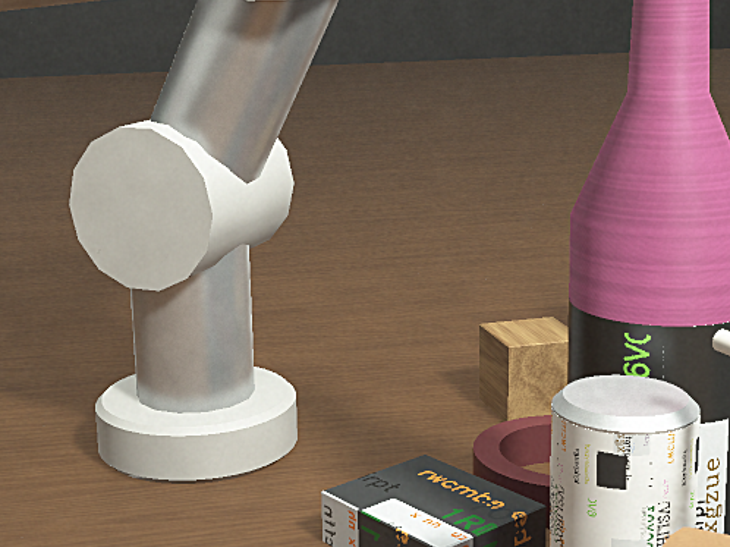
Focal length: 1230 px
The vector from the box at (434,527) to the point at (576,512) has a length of 5.9 inches.
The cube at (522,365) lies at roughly 30.9 inches from the camera.
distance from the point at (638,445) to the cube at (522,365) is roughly 13.8 inches
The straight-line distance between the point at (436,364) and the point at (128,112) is 68.4 inches.
